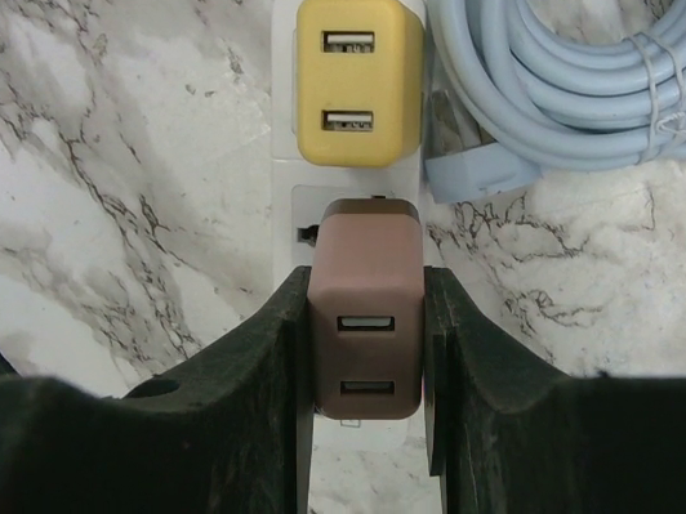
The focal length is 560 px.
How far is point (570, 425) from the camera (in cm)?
3.5
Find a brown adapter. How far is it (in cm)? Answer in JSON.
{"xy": [366, 282], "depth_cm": 11.4}
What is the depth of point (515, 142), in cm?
16.2
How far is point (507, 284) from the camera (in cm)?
21.1
